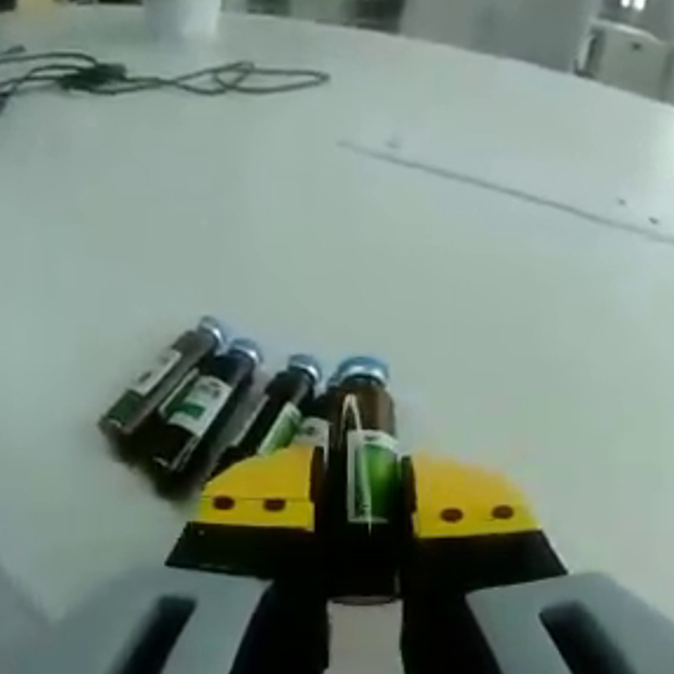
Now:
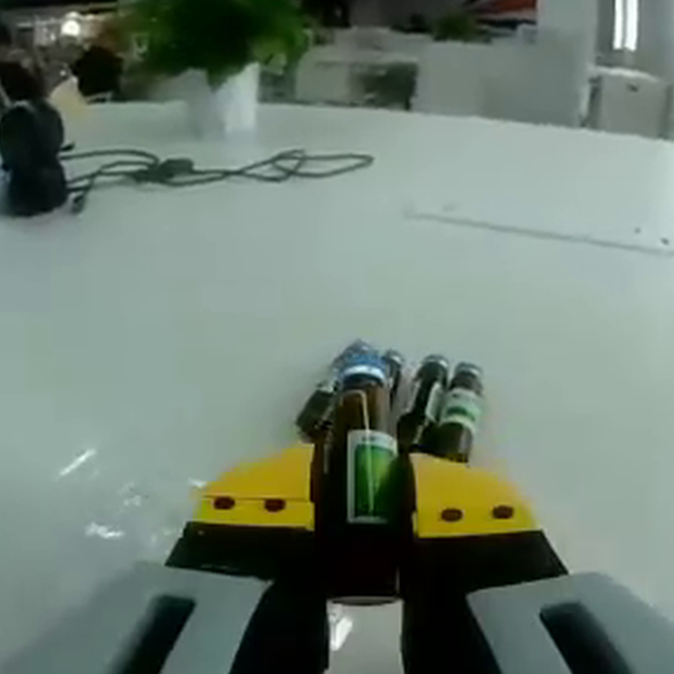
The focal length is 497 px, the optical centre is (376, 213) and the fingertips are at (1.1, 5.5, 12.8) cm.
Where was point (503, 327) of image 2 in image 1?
[451, 291]
